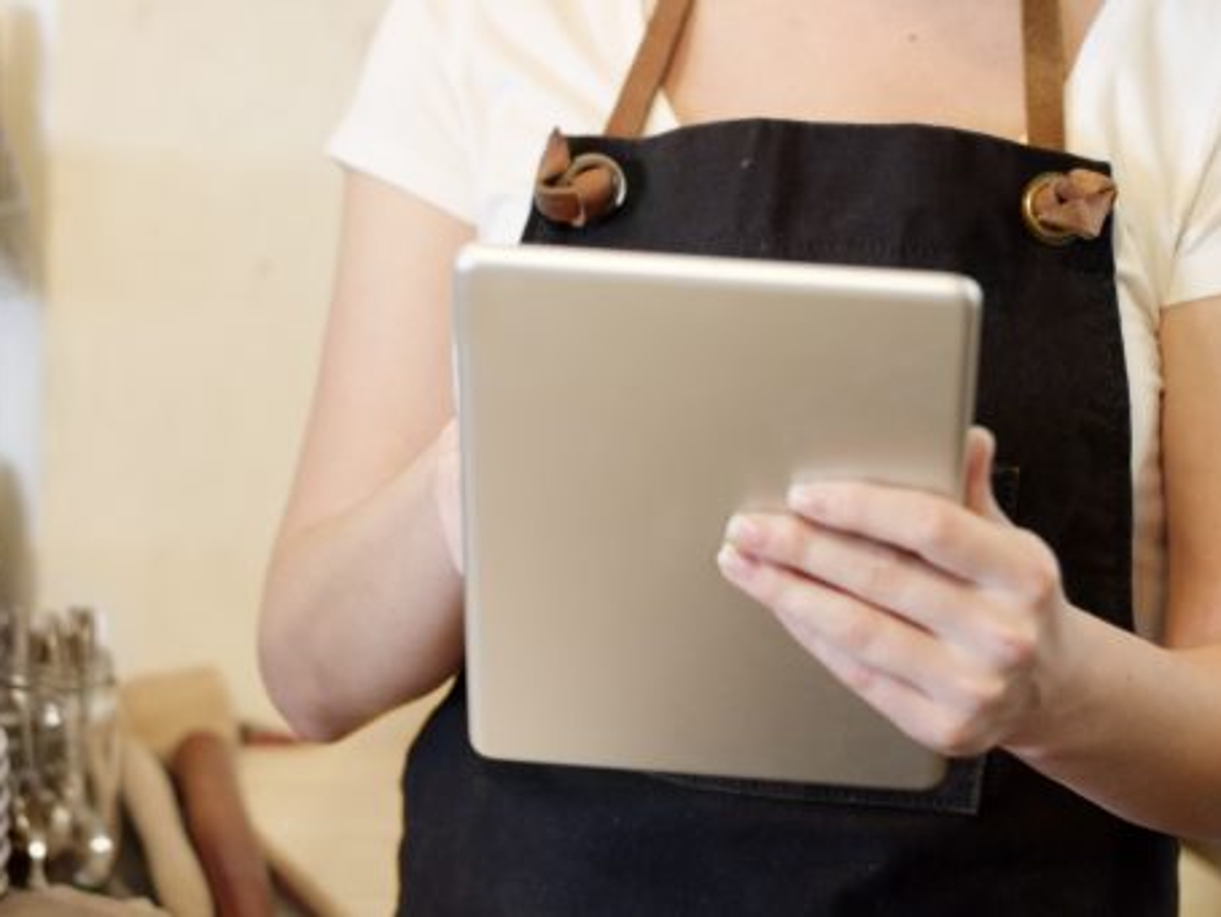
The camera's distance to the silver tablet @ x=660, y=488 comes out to 1.5 m.
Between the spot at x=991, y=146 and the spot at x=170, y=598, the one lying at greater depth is the spot at x=170, y=598.
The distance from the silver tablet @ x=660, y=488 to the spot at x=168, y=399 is 0.8 m.
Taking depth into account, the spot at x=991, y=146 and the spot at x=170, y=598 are 0.8 m apart.
